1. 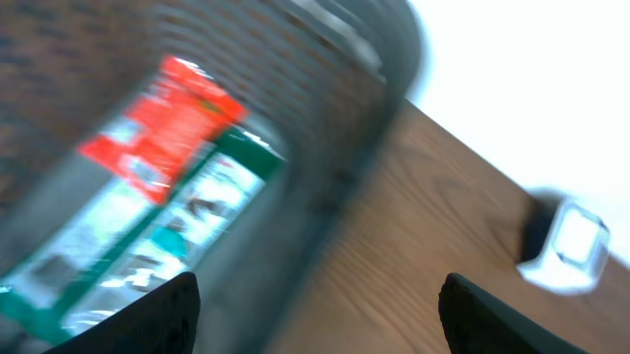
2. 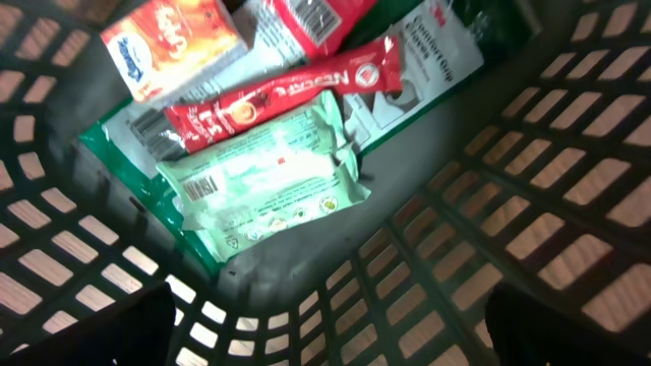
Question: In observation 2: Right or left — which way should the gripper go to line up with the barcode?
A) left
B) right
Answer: A)

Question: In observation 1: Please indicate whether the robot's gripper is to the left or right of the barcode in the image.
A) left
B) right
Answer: B)

